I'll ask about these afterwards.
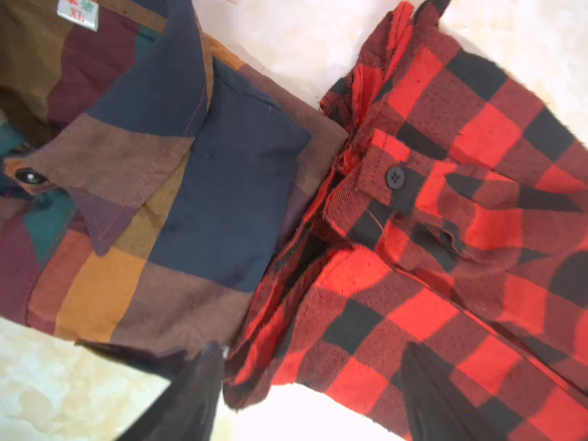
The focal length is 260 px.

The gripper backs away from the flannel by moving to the left.
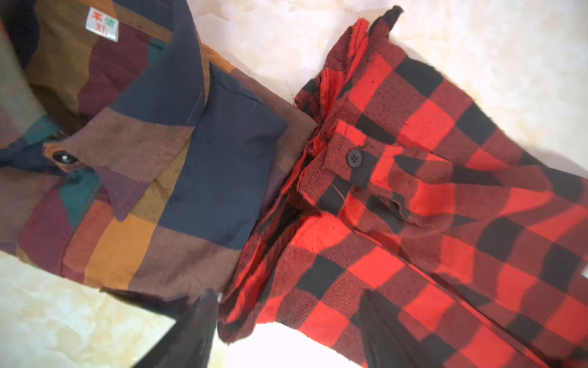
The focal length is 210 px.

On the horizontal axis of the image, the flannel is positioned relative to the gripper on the right.
